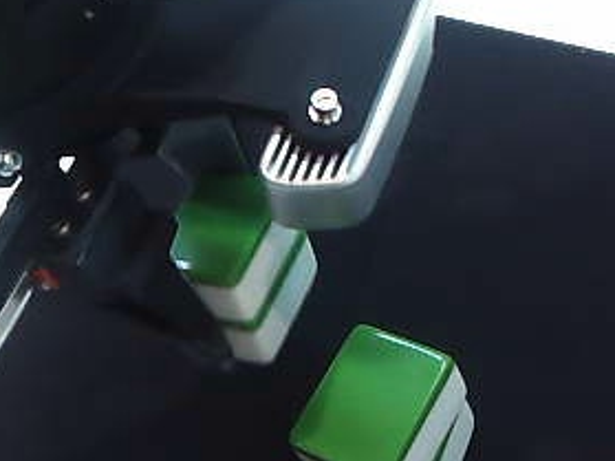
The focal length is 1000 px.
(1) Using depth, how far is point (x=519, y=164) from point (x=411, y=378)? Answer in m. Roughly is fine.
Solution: 0.13 m
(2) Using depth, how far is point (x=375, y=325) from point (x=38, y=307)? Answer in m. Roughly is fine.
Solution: 0.15 m
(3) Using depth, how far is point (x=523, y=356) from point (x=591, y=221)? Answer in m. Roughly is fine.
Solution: 0.06 m
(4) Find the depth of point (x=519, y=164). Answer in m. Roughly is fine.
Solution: 0.39 m
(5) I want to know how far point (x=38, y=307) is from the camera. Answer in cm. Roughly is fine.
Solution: 43 cm
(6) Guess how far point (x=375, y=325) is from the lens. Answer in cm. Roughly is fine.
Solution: 37 cm
